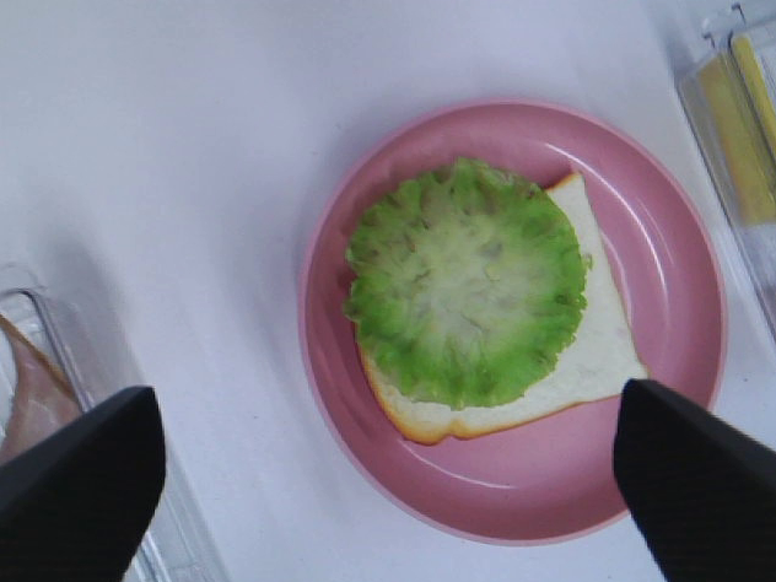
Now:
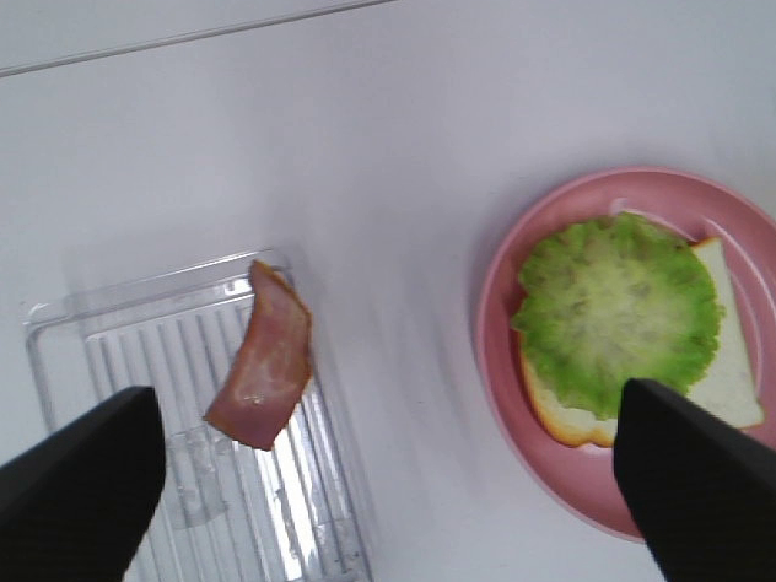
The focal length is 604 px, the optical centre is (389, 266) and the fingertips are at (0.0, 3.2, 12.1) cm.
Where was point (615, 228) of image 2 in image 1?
[455, 180]
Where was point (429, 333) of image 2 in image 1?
[256, 334]
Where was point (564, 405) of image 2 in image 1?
[412, 399]
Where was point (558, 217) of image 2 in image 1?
[393, 172]
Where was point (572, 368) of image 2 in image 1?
[419, 354]
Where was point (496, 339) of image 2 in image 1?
[336, 330]
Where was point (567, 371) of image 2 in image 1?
[414, 358]
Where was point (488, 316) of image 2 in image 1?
[320, 304]
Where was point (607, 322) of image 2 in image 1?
[455, 293]
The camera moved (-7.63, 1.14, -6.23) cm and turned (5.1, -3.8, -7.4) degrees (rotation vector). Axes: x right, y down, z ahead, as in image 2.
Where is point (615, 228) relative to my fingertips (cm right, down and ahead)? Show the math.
Match in image 1: (455, 180)
Lens distortion: small
With the camera's turn undone = (455, 180) rotated by (-5.1, 3.8, 7.4) degrees = (502, 245)
Disparity in x = 502 - 615 = -113 px
Pixels from centre = 502 - 389 = 113 px
Depth = (focal length × move right - pixels from centre × move ahead) / disparity = (604 × (-7.63) - 113 × (-6.23)) / (-113) = (-4608.52 - (-703.99)) / (-113) = -3904.53 / (-113) = 34.6 cm
Right of the camera = (x - centre x) × depth / focal length = (615 - 389) × 34.6 / 604 = 12.9 cm
Down from the camera = (y - centre y) × depth / focal length = (228 - 266) × 34.6 / 604 = -2.2 cm
From the fingertips = (right, down, depth) - fingertips = (12.9, -2.2, 34.6) - (0.0, 3.2, 12.1) = (12.9, -5.4, 22.5) cm
If I closed now, would that point be between the fingertips? no
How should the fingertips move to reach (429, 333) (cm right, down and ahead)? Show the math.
Match in image 1: (256, 334)
Lens distortion: small
With the camera's turn undone = (256, 334) rotated by (-5.1, 3.8, 7.4) degrees = (285, 373)
Disparity in x = 285 - 429 = -144 px
Pixels from centre = 285 - 389 = -104 px
Depth = (focal length × move right - pixels from centre × move ahead) / disparity = (604 × (-7.63) - (-104) × (-6.23)) / (-144) = (-4608.52 - 647.92) / (-144) = -5256.44 / (-144) = 36.5 cm
Right of the camera = (x - centre x) × depth / focal length = (429 - 389) × 36.5 / 604 = 2.4 cm
Down from the camera = (y - centre y) × depth / focal length = (333 - 266) × 36.5 / 604 = 4.0 cm
From the fingertips = (right, down, depth) - fingertips = (2.4, 4.0, 36.5) - (0.0, 3.2, 12.1) = (2.4, 0.8, 24.4) cm
If I closed now, would that point be between the fingertips? no
